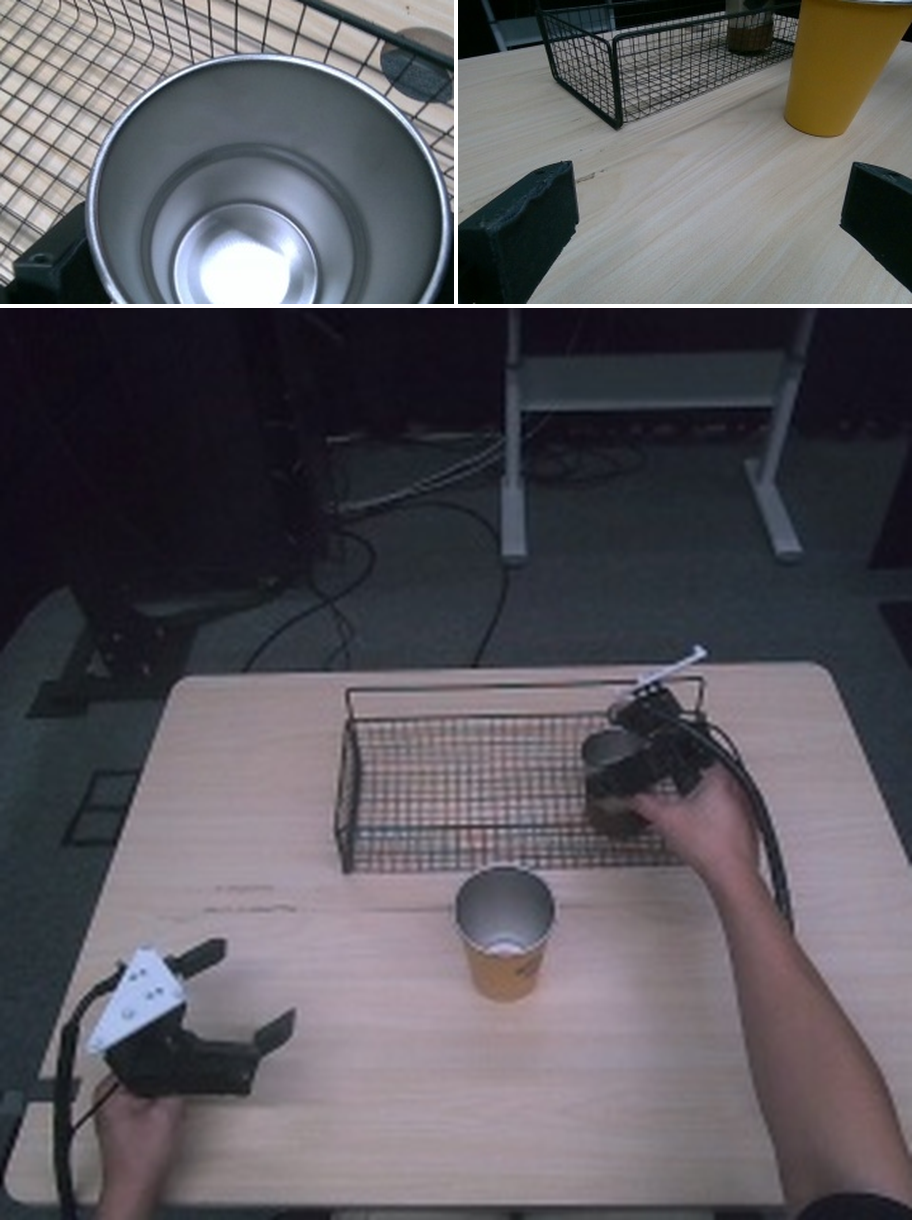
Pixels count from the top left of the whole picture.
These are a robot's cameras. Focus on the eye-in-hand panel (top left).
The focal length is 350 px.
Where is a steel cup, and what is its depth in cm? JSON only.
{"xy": [266, 211], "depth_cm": 11.1}
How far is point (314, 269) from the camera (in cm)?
10.9
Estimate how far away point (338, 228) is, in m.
0.096
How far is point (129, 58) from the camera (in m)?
0.194
